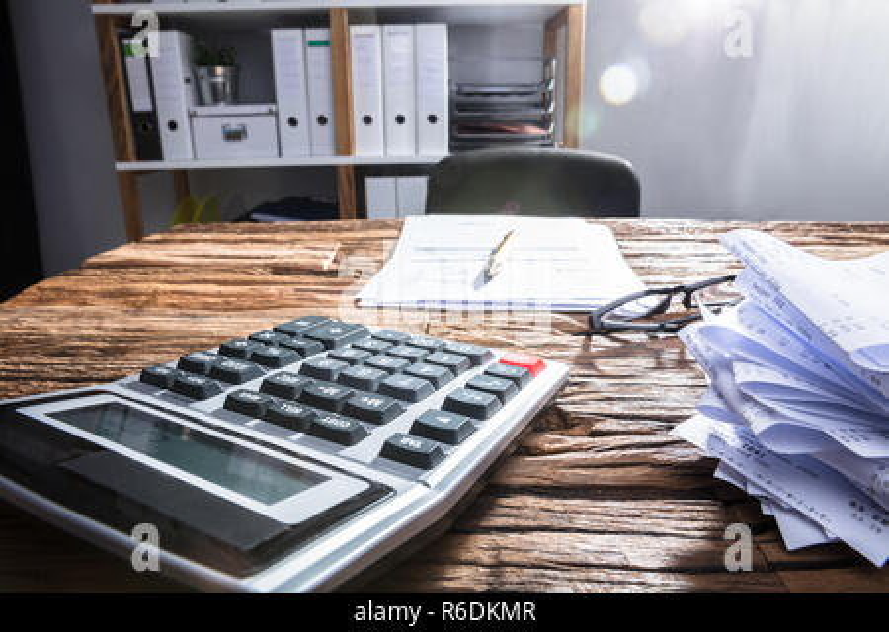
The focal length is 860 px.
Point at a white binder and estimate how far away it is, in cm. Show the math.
Pixel: (400, 89)
Edges: (398, 24), (402, 155)
Size in pixels = sqrt((402 - 398)^2 + (155 - 24)^2) = 131 px
Actual size: about 30.2 cm
Distance = focal length * actual size / size in pixels = 860 * 30.2 / 131 = 198.3 cm
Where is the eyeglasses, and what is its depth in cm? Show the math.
Pixel: (660, 305)
Edges: (579, 332), (739, 299)
Size in pixels = sqrt((739 - 579)^2 + (332 - 299)^2) = 163 px
Actual size: about 15.0 cm
Distance = focal length * actual size / size in pixels = 860 * 15.0 / 163 = 79.1 cm
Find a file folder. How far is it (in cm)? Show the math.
Pixel: (431, 89)
Edges: (431, 24), (433, 155)
Size in pixels = sqrt((433 - 431)^2 + (155 - 24)^2) = 131 px
Actual size: about 30.0 cm
Distance = focal length * actual size / size in pixels = 860 * 30.0 / 131 = 196.9 cm
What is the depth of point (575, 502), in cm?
49.2
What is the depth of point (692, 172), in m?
2.509
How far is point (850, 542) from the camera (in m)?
0.459
